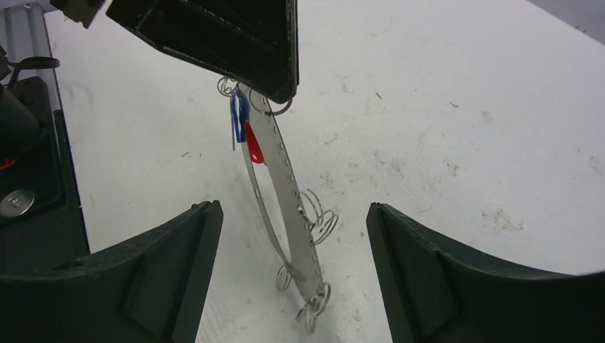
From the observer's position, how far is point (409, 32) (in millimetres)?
459

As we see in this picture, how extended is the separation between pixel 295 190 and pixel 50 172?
0.289 m

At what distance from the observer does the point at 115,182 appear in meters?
0.312

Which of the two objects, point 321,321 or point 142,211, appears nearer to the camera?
point 321,321

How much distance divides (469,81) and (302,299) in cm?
34.6

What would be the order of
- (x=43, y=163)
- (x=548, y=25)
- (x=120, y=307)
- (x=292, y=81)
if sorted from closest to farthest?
(x=120, y=307), (x=292, y=81), (x=43, y=163), (x=548, y=25)

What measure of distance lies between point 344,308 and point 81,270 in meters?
0.221

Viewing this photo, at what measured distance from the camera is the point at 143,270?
0.258 feet

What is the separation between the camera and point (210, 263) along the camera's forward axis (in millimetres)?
140

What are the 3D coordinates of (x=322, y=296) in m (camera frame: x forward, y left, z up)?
(0.255, -0.019, -0.103)

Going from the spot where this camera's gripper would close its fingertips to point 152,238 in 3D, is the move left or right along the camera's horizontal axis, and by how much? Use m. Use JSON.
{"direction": "left", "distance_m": 0.044}

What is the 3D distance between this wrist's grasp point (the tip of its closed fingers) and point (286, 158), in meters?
0.032

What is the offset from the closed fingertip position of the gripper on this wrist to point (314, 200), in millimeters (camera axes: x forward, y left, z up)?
(155, -17, -11)

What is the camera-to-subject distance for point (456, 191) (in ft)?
1.023

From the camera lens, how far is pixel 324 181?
0.316 metres

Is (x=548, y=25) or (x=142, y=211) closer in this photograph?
(x=142, y=211)

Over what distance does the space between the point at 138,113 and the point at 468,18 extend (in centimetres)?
50.2

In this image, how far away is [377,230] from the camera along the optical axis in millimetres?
141

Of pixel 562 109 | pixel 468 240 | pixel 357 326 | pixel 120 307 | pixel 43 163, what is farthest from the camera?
pixel 562 109

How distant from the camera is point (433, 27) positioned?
467 millimetres

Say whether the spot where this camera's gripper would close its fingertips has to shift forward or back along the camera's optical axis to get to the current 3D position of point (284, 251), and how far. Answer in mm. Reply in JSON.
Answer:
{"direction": "forward", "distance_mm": 125}

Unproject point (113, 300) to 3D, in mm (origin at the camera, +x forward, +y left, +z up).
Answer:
(66, 40, -28)

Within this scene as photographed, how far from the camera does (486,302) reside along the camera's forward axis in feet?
0.198

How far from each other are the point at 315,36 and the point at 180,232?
41.2cm

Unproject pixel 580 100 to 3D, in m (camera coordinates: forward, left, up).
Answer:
(0.388, -0.355, 0.089)

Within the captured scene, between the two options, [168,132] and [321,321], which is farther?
[168,132]

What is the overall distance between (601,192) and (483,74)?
0.190 m
